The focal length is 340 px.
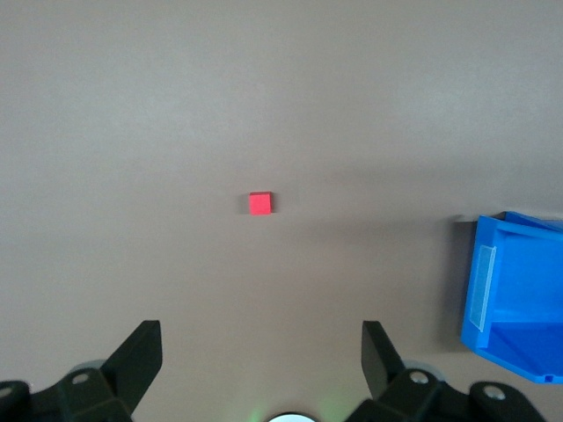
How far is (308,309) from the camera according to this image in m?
0.647

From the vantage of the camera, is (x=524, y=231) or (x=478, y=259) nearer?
(x=524, y=231)

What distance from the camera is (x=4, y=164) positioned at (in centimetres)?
59.1

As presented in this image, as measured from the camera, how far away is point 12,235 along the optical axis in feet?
2.028

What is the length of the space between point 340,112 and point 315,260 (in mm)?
263

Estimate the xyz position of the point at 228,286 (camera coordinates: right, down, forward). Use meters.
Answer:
(-0.105, 0.134, 0.638)

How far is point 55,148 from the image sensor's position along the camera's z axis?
1.914 ft

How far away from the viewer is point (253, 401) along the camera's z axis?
27.24 inches

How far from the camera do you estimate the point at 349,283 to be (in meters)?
0.636

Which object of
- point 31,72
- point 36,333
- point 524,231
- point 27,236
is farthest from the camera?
point 36,333

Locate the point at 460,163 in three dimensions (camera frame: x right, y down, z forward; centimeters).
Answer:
(30.5, -9.0, 58.7)

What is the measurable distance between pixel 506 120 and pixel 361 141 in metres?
0.248

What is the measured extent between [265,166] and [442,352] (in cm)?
49.9

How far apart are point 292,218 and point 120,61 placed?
38.5 centimetres

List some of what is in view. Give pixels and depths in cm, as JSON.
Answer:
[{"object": "red cube", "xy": [259, 202], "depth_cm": 57.8}]

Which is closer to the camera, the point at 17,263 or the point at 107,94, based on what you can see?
the point at 107,94

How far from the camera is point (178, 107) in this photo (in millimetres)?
567

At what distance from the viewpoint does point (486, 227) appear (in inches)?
22.58
